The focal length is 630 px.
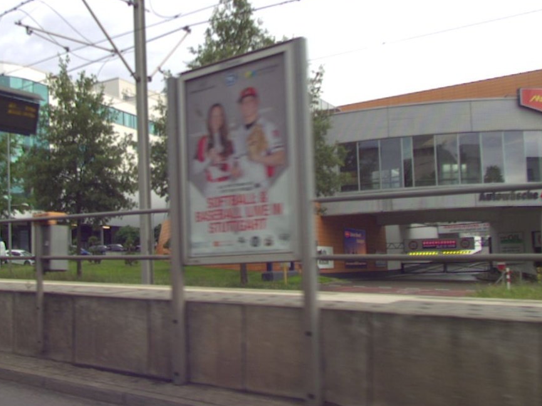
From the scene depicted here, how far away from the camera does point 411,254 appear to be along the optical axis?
4897 mm

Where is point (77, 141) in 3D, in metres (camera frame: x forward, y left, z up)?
(36.98, 11.80, 3.73)

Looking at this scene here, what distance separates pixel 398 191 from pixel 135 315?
303 cm

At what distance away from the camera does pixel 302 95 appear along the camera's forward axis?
17.8 feet

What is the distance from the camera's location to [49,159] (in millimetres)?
35446

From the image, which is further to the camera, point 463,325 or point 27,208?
point 27,208

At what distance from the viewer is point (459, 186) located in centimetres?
473

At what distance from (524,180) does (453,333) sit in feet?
3.74

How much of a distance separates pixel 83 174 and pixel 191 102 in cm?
3060

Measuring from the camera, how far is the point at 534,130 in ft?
143

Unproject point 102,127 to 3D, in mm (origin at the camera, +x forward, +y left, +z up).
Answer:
(35144, 9710, 4232)

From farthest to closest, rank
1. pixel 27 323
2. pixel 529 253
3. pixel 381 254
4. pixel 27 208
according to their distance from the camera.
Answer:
pixel 27 208 > pixel 27 323 > pixel 381 254 > pixel 529 253

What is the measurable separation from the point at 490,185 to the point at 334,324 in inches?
61.6

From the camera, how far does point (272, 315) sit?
218 inches

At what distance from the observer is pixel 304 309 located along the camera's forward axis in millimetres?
5355

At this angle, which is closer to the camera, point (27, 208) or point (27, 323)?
point (27, 323)

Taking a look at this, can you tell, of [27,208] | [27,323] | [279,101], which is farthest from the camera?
[27,208]

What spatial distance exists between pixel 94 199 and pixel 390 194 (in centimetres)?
3107

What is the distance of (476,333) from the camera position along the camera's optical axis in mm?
4655

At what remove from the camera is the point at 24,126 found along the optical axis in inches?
392

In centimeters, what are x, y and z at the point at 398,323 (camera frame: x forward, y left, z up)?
(492, -94, -89)

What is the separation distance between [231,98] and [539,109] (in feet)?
137

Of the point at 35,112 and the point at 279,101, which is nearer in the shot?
the point at 279,101
